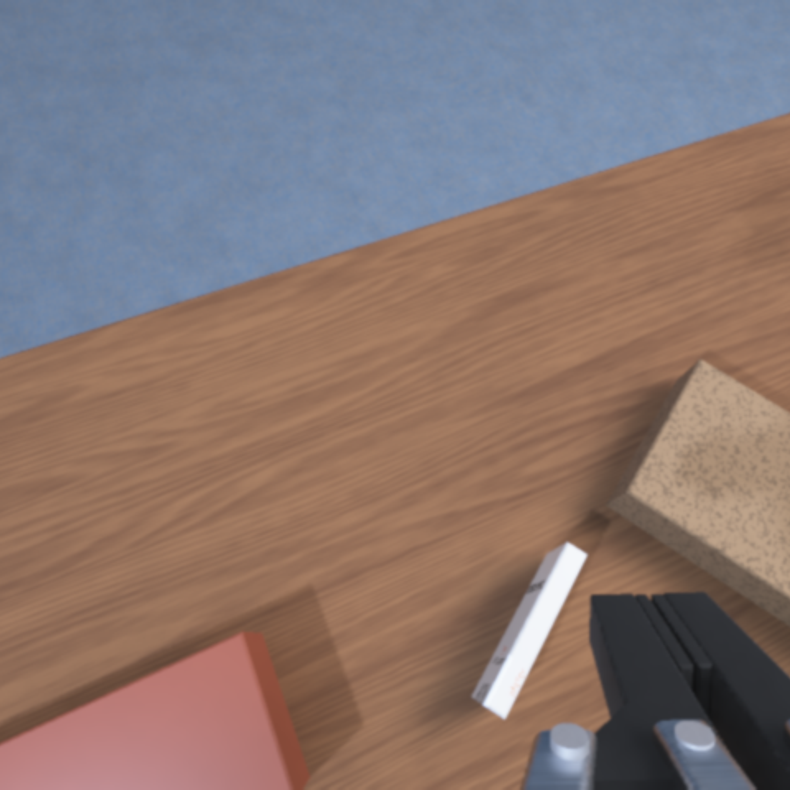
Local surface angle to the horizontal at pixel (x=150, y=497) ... 0°
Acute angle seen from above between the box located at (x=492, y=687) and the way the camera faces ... 33°
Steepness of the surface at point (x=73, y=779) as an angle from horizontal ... 0°
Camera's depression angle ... 68°
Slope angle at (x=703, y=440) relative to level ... 0°
